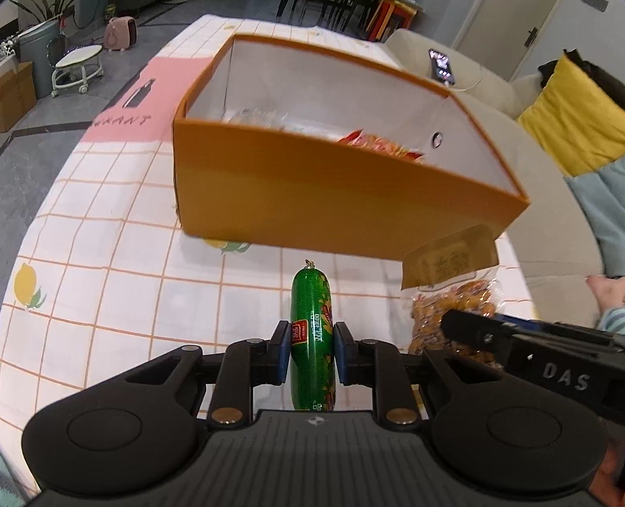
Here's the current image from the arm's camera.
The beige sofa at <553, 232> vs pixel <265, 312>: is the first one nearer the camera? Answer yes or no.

no

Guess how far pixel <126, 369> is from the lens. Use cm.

~16.6cm

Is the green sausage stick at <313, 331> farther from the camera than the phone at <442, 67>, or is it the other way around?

the phone

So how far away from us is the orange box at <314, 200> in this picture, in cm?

~20.8cm

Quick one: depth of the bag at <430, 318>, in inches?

~7.3in

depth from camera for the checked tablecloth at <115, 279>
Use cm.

~19.8cm

